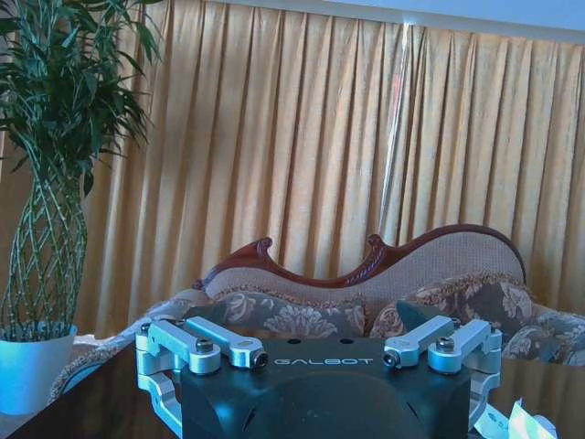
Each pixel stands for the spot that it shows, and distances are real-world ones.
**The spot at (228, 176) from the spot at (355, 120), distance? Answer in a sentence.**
Going straight from the spot at (228, 176) to the spot at (355, 120) covers 0.91 metres.

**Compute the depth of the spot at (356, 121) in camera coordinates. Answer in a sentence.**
The z-distance from the camera to the spot at (356, 121) is 2.35 metres.

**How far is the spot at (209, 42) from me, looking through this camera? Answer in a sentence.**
Looking through the camera, the spot at (209, 42) is about 2.34 metres away.

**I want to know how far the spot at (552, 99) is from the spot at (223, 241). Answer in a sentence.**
The actual distance between the spot at (552, 99) and the spot at (223, 241) is close to 2.40 metres.

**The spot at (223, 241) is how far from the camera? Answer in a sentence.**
Measured from the camera, the spot at (223, 241) is 2.40 metres away.

